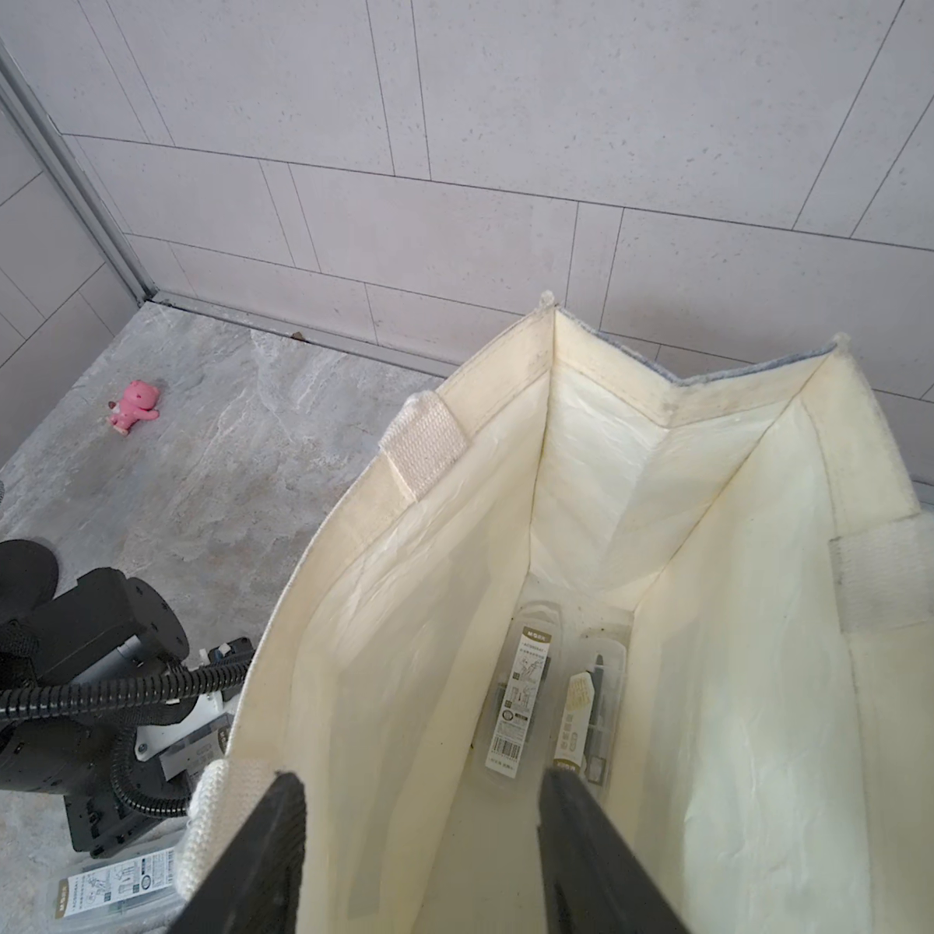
Query: Does the end effector need a leftward or rightward shift to align with the canvas bag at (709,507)?
Result: I'm going with right.
Query: Measured only along the gripper's pointing direction, how far away from the fingertips is the canvas bag? A rough figure will do.
Result: 0.23 m or so.
